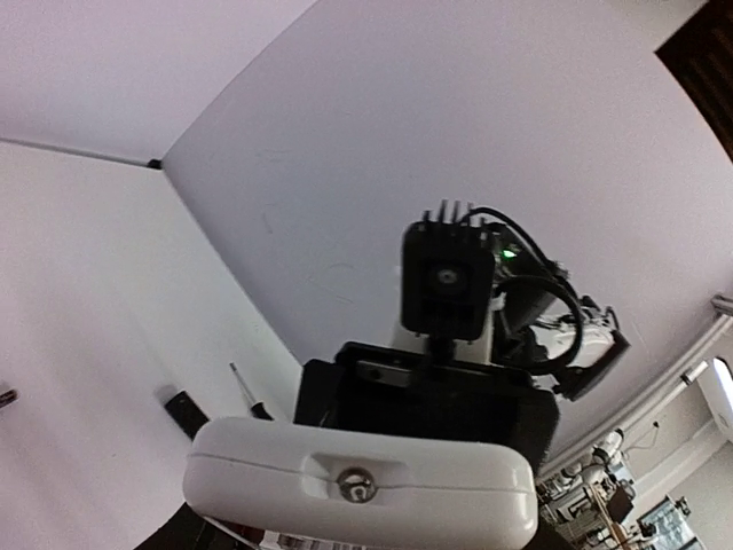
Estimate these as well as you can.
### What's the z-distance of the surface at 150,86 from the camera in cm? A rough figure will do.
62

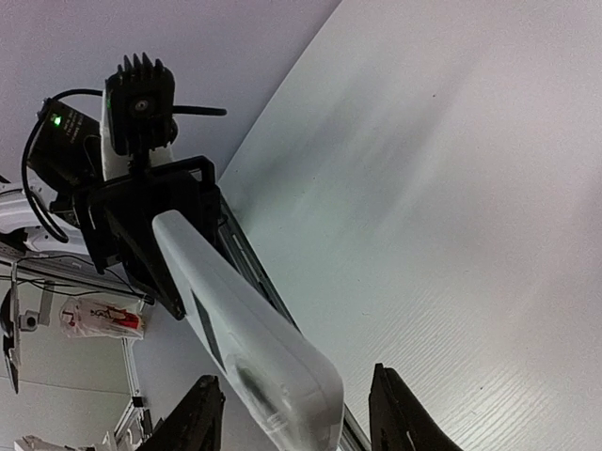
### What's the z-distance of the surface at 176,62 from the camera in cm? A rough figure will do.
51

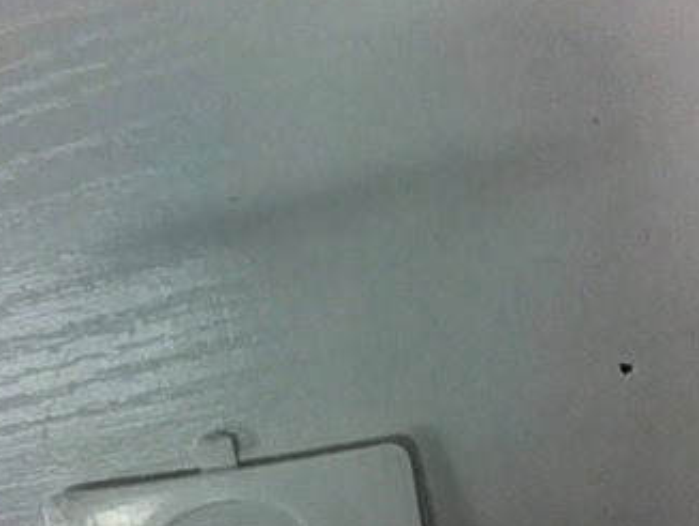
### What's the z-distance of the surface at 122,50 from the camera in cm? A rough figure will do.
9

